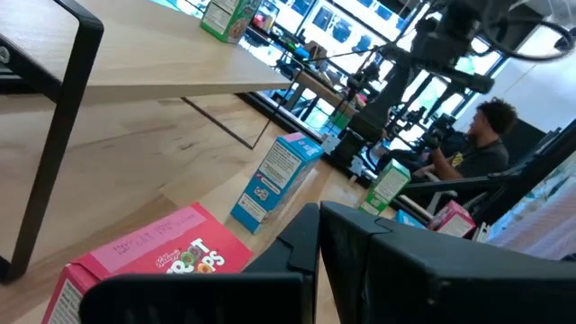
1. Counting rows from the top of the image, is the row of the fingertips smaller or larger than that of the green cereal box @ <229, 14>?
Larger
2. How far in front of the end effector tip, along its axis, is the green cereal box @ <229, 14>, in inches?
About 14.7in
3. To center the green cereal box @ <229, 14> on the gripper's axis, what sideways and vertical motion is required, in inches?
4.0in left, then 4.6in up
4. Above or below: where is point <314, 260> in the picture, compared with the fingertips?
Below
